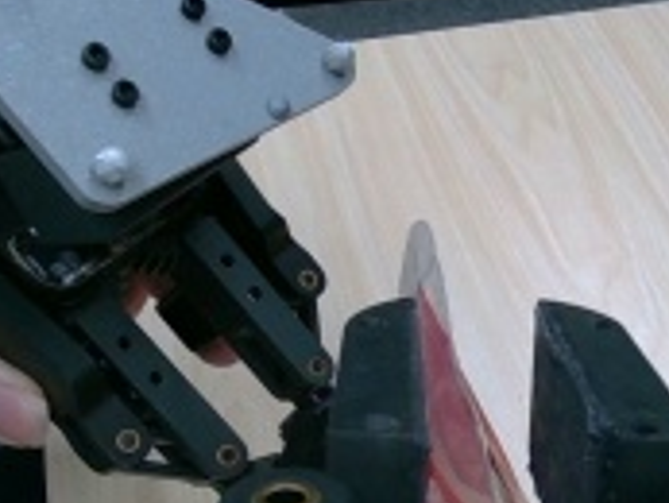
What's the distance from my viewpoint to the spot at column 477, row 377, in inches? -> Roughly 13.3in.
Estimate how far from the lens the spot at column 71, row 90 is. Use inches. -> The depth is 5.2in.
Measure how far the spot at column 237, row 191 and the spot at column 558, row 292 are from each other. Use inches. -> Approximately 8.1in.
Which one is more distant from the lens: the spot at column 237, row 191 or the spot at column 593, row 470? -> The more distant is the spot at column 237, row 191.
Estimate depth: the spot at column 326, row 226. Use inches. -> 15.3in from the camera.
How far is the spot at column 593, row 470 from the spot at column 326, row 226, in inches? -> That's roughly 12.4in.
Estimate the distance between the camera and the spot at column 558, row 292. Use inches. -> I'd say 14.3in.
